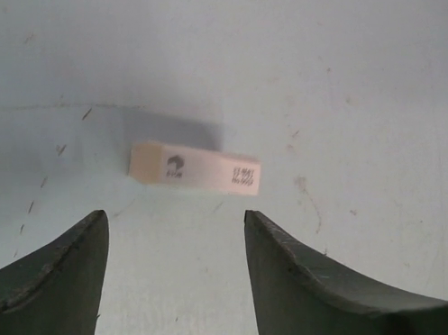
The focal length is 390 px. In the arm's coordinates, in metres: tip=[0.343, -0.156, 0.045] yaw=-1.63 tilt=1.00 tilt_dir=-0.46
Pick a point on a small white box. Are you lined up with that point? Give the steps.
Small white box: pixel (178, 166)
Spot straight below the gripper: (135, 210)
Gap right in the picture ~ 0.006 m
Gap up in the picture ~ 0.020 m
Picture right, in the arm's axes = (cos(yaw), sin(yaw)) = (cos(-1.63), sin(-1.63)) = (-0.059, -0.998)
Picture up, in the arm's axes = (-sin(yaw), cos(yaw)) = (0.998, -0.059)
Move = gap right * picture right + gap up * picture up = 0.006 * (-0.059, -0.998) + 0.020 * (0.998, -0.059) = (0.020, -0.007) m
New position = tip + move = (0.343, -0.156) + (0.020, -0.007) = (0.363, -0.163) m
Length of the move = sqrt(0.020**2 + (-0.007)**2) = 0.021 m
Lined up (within 0.02 m)? 0.021 >= 0.02, so no
